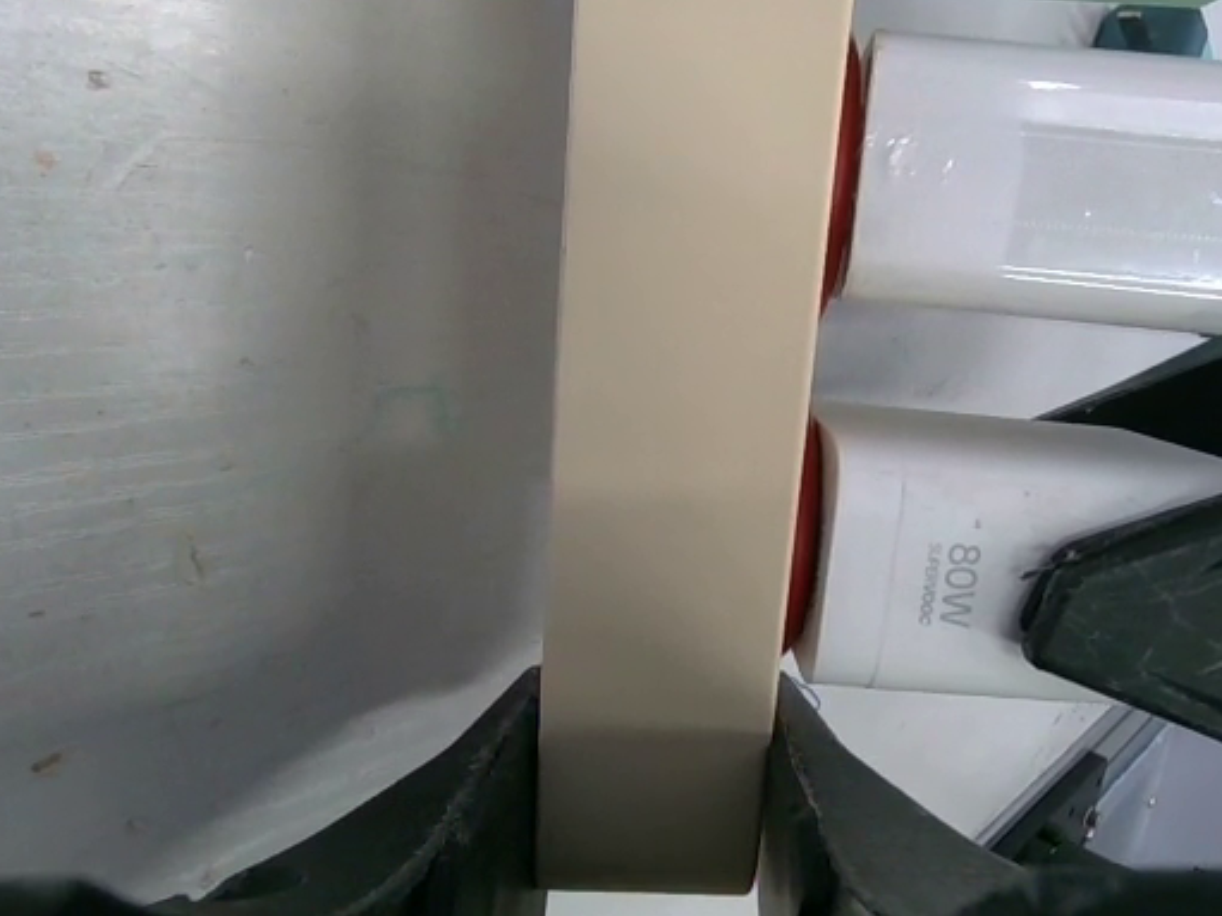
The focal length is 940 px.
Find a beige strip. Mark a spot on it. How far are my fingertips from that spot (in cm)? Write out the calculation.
Where the fingertips would meet: pixel (657, 681), depth ≈ 14.8 cm
Beige strip: pixel (706, 46), depth ≈ 8.6 cm
Ahead = object depth - fingertip depth = 8.6 - 14.8 = -6.2 cm
Right of the fingertips ≈ 0.8 cm
Down from the fingertips ≈ -6.9 cm
Straight-line distance = sqrt(ahead^2 + right^2 + down^2) = sqrt((-6.2)^2 + 0.8^2 + (-6.9)^2) = 9.3 cm
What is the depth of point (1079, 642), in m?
0.100
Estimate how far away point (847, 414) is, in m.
0.110
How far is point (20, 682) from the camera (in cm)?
10.7
